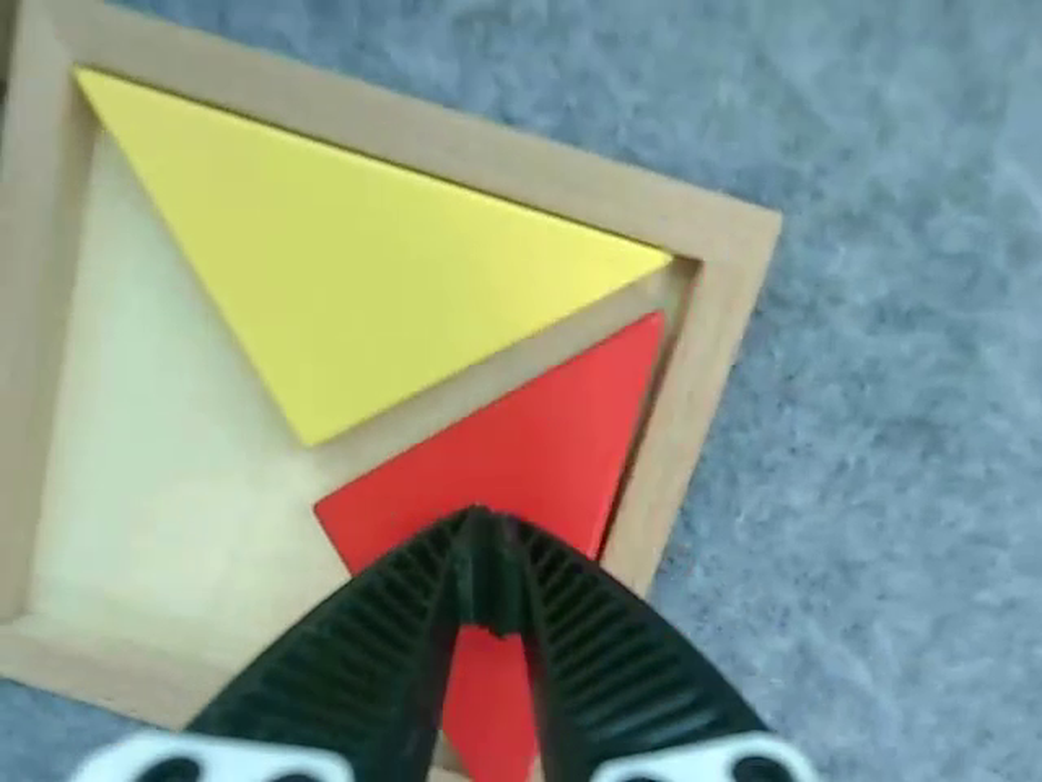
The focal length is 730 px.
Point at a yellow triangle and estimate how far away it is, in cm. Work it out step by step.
Pixel: (363, 277)
Endpoints: (290, 423), (374, 159)
Size in pixels = √((374 - 290)² + (423 - 159)²) = 277 px
Real size ≈ 4.4 cm
Distance from the camera = focal length × real size / size in pixels = 730 × 4.4 / 277 = 11.6 cm
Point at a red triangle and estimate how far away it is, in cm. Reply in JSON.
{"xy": [541, 455], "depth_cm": 12.1}
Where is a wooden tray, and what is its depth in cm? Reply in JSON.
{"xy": [165, 546], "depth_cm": 13.6}
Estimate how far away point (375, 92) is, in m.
0.111
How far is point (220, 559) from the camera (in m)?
0.136
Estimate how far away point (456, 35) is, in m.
0.116
